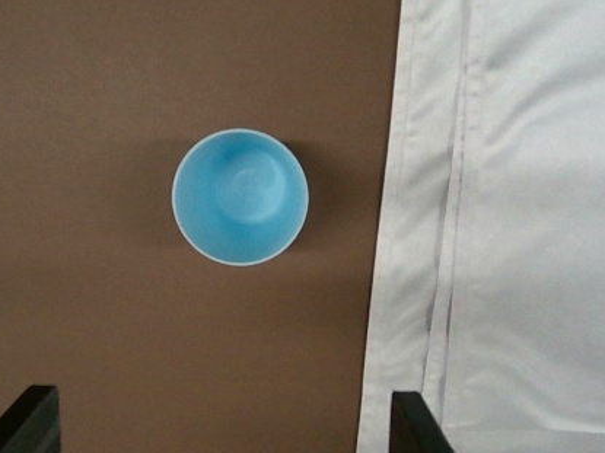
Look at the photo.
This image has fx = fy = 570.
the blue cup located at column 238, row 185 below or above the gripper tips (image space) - above
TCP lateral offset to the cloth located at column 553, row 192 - 21 centimetres right
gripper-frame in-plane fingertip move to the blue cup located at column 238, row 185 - 1 centimetre left / 5 centimetres up
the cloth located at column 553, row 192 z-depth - 38 centimetres
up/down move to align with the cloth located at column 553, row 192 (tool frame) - 5 centimetres up
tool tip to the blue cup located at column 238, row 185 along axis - 24 centimetres
